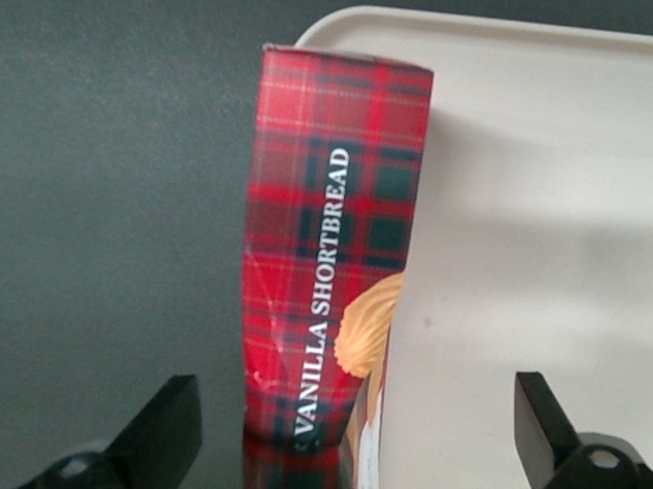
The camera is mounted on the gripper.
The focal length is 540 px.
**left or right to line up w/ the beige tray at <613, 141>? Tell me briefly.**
right

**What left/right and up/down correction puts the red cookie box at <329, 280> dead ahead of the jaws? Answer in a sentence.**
Move the gripper 0.1 in left and 1.6 in up.

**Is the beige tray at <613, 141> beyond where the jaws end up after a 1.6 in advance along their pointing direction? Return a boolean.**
True

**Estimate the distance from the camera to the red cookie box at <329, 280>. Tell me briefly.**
4.9 in or so.

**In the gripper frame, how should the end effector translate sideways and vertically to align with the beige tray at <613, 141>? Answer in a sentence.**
The sideways and vertical offset from the gripper's axis to the beige tray at <613, 141> is 4.3 in right and 2.6 in up.

